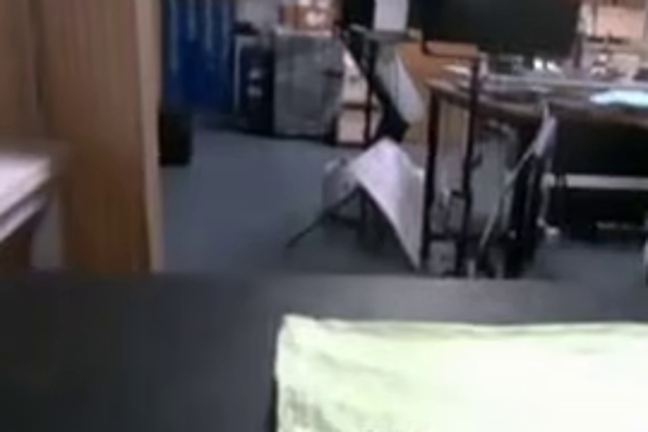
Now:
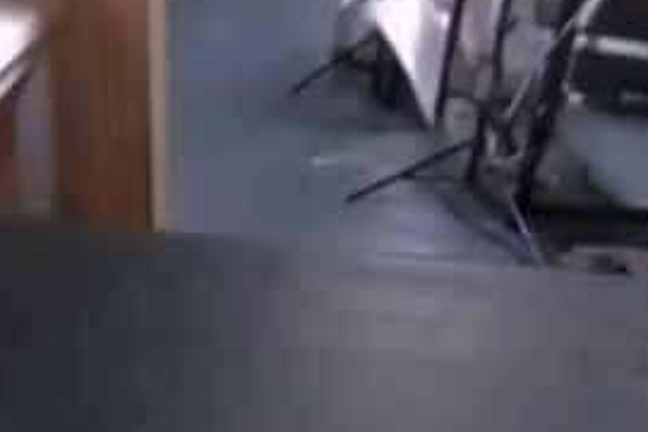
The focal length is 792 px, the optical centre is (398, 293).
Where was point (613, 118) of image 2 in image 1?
[590, 246]
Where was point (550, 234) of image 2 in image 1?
hidden
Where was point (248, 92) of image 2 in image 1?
[243, 253]
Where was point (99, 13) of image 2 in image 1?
[103, 156]
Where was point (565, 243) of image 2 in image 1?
hidden
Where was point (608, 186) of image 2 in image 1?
hidden
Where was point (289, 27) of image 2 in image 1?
[278, 195]
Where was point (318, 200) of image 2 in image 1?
hidden
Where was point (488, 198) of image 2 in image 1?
hidden
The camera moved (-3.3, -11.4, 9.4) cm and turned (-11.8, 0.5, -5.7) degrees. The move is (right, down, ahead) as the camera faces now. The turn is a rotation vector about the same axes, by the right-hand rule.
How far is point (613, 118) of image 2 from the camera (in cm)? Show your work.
Same point in image 1: (590, 246)
Lens distortion: small
With the camera's turn undone = (590, 246) rotated by (11.8, -0.5, 5.7) degrees = (601, 98)
Parallax in y = 98 − 118 = -20 px
Pixels from centre = 98 − 293 = -195 px
Depth = (focal length × move down − pixels from centre × move ahead) / parallax = (792 × (-11.4) − (-195) × 9.4) / (-20) = (-9028.8 − (-1833)) / (-20) = -7195.8 / (-20) = 359.8 cm
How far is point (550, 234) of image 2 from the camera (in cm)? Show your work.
Same point in image 1: hidden, so can't triangulate
Depth by eye ≈ 244.7 cm
